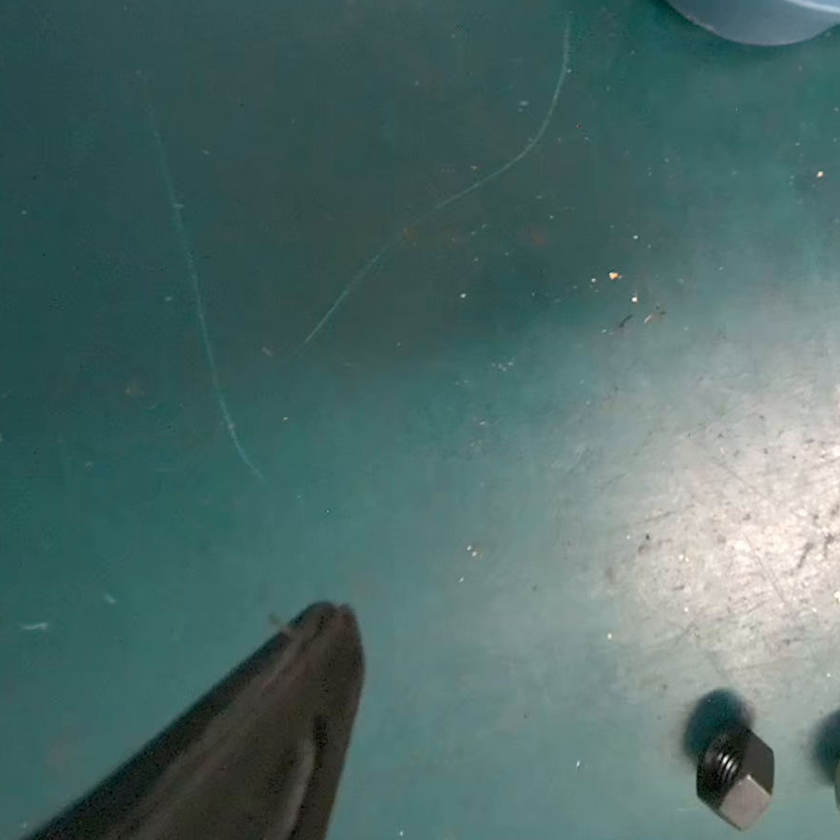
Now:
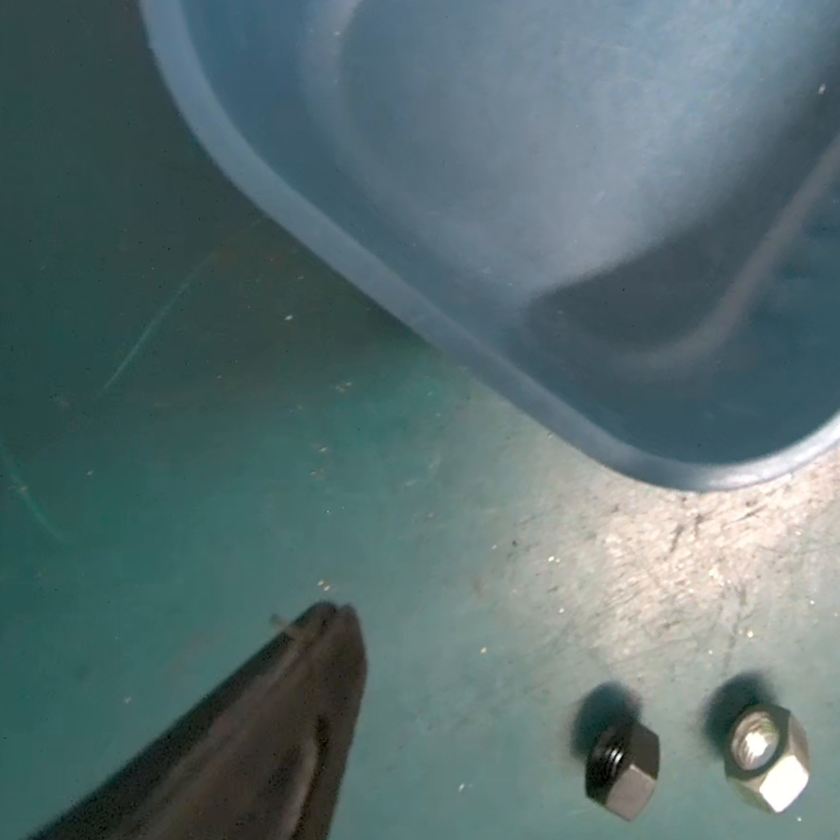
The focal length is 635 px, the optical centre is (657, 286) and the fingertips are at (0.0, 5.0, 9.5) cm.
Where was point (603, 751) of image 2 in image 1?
[716, 754]
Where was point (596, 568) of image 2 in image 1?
[723, 573]
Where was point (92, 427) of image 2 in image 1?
[290, 376]
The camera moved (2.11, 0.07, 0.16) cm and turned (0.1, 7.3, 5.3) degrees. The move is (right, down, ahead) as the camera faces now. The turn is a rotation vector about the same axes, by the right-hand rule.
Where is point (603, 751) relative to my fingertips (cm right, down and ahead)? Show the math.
Same point in image 1: (716, 754)
Lens distortion: small
Corrected for the turn = (716, 754) rotated by (-0.1, -7.3, -5.3) degrees = (678, 748)
Parallax in x = 678 - 603 = 75 px
Pixels from centre = 678 - 657 = 21 px
Depth = (focal length · move right - pixels from centre · move ahead) / parallax = (635 · 2.11 - 21 · 0.16) / 75 = (1339.85 - 3.36) / 75 = 1336.49 / 75 = 17.8 cm
Right of the camera ≈ -1.5 cm
Down from the camera ≈ 12.2 cm
From the fingertips = (right, down, depth) - fingertips = (-1.5, 12.2, 17.8) - (0.0, 5.0, 9.5) = (-1.5, 7.2, 8.3) cm
Is that point where the fingertips would close? no
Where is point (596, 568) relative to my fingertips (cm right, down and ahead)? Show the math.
Same point in image 1: (723, 573)
Lens distortion: small
Corrected for the turn = (723, 573) rotated by (-0.1, -7.3, -5.3) degrees = (668, 569)
Parallax in x = 668 - 596 = 72 px
Pixels from centre = 668 - 657 = 11 px
Depth = (focal length · move right - pixels from centre · move ahead) / parallax = (635 · 2.11 - 11 · 0.16) / 72 = (1339.85 - 1.76) / 72 = 1338.09 / 72 = 18.6 cm
Right of the camera ≈ -1.8 cm
Down from the camera ≈ 7.7 cm
From the fingertips = (right, down, depth) - fingertips = (-1.8, 7.7, 18.6) - (0.0, 5.0, 9.5) = (-1.8, 2.7, 9.1) cm
Is that point where the fingertips would close? no
